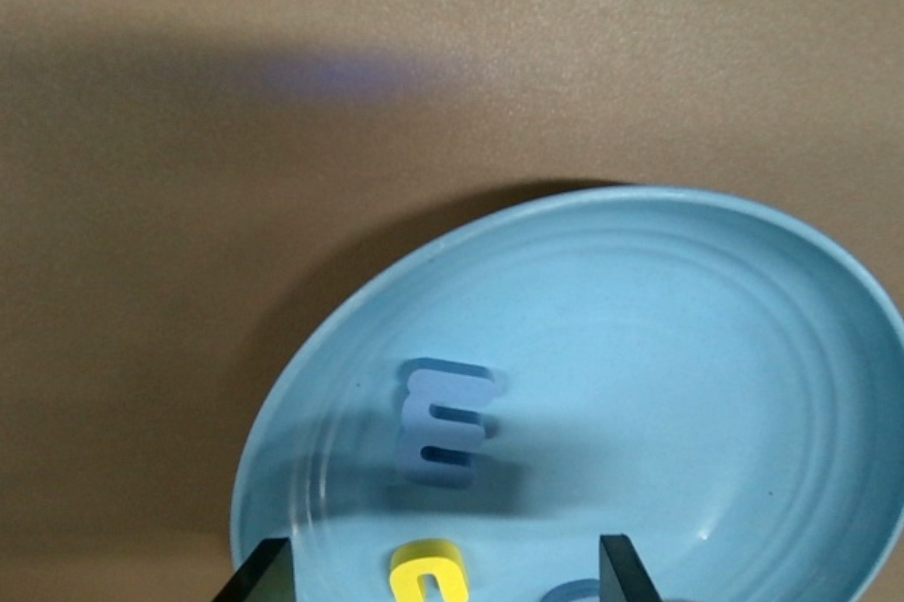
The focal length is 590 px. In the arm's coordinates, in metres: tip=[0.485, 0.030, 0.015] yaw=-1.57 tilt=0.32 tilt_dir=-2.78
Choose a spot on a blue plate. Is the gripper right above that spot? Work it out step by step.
Blue plate: pixel (705, 371)
Going straight down, the gripper lands at: (442, 507)
Error right in the picture ≈ 0.079 m
Error up in the picture ≈ 0.041 m
Picture right, in the arm's axes = (cos(yaw), sin(yaw)) = (cos(-1.57), sin(-1.57)) = (0.001, -1.000)
Picture up, in the arm's axes = (-sin(yaw), cos(yaw)) = (1.000, 0.001)
Move = error right × picture right + error up × picture up = 0.079 × (0.001, -1.000) + 0.041 × (1.000, 0.001) = (0.041, -0.079) m
Target = tip + move = (0.485, 0.030) + (0.041, -0.079) = (0.526, -0.049) m
Length of the move = √(0.041² + (-0.079)²) = 0.089 m
Lined up (within 0.02 m)? 0.089 ≥ 0.02, so no
